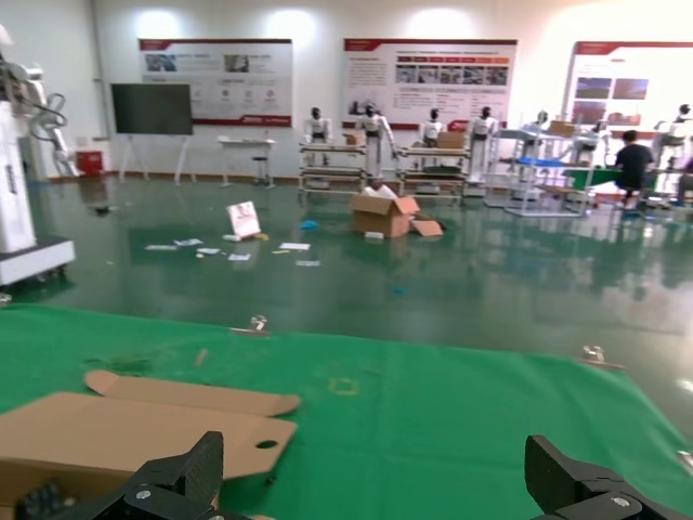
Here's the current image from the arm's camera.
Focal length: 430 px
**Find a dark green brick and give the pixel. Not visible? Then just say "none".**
none

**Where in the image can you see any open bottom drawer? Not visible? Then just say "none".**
none

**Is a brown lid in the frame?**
Yes

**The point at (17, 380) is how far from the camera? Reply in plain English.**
Maybe 0.60m.

